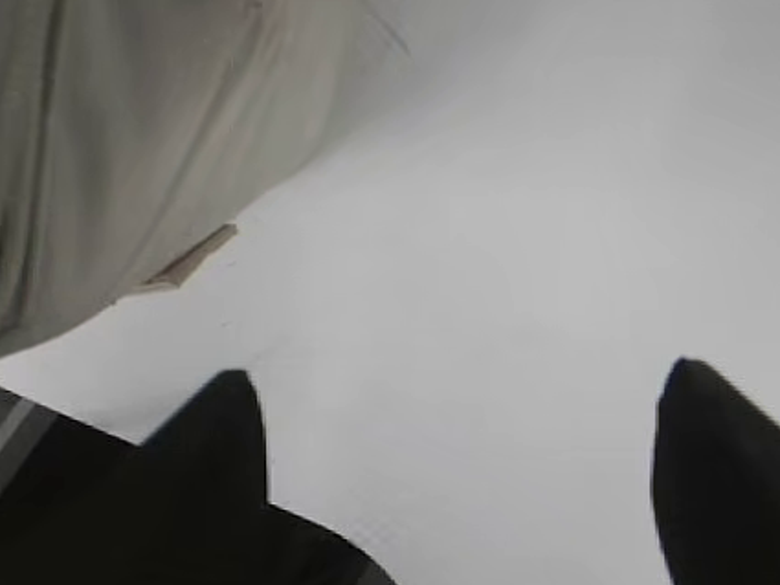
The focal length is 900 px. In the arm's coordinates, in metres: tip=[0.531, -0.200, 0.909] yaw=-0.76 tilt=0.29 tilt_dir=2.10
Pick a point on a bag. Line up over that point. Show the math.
Bag: at (112, 19)
Going straight down, the gripper lands at: (585, 189)
Error right in the picture ≈ -0.057 m
Error up in the picture ≈ 0.052 m
Picture right, in the arm's axes = (cos(yaw), sin(yaw)) = (cos(-0.76), sin(-0.76)) = (0.725, -0.689)
Picture up, in the arm's axes = (-sin(yaw), cos(yaw)) = (0.689, 0.725)
Move = error right × picture right + error up × picture up = -0.057 × (0.725, -0.689) + 0.052 × (0.689, 0.725) = (-0.005, 0.077) m
Goal = tip + move = (0.531, -0.200) + (-0.005, 0.077) = (0.526, -0.123) m
Length of the move = √((-0.005)² + 0.077²) = 0.077 m
Lined up to begin with (within 0.02 m)? 0.077 ≥ 0.02, so no
